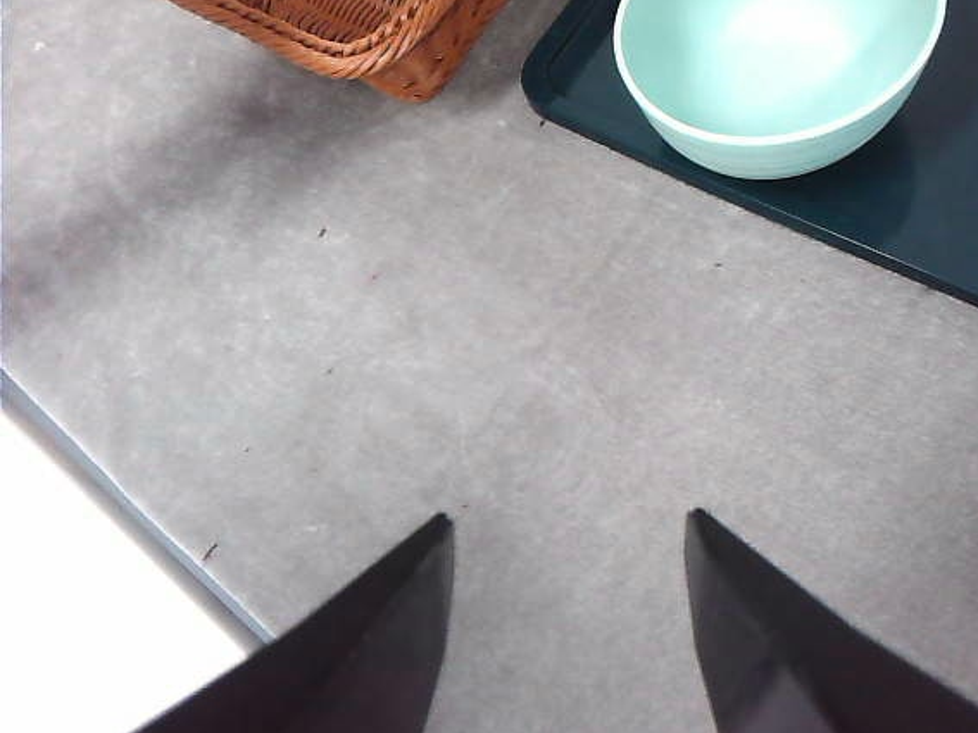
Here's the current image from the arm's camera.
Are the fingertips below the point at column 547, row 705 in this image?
No.
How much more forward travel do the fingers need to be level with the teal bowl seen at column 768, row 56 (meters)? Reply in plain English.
The forward distance from the fingertips along the tool axis to the teal bowl seen at column 768, row 56 is 0.266m.
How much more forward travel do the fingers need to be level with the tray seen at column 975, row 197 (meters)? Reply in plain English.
The forward distance from the fingertips along the tool axis to the tray seen at column 975, row 197 is 0.197m.
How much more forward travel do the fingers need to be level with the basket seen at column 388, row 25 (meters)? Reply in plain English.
The forward distance from the fingertips along the tool axis to the basket seen at column 388, row 25 is 0.261m.
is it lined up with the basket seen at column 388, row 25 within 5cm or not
no
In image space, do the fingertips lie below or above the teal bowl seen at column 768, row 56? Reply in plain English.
The fingertips appear below the teal bowl seen at column 768, row 56 in the image.
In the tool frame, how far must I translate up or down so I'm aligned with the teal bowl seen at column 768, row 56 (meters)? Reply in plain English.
For the arm to point straight at the teal bowl seen at column 768, row 56, its up/down shift in the gripper's frame is 0.069m up.
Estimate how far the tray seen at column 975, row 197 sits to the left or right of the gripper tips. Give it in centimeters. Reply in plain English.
I need to move sideways to line up with the tray seen at column 975, row 197, and the move is 15.7cm to the right.
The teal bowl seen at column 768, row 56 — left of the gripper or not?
no
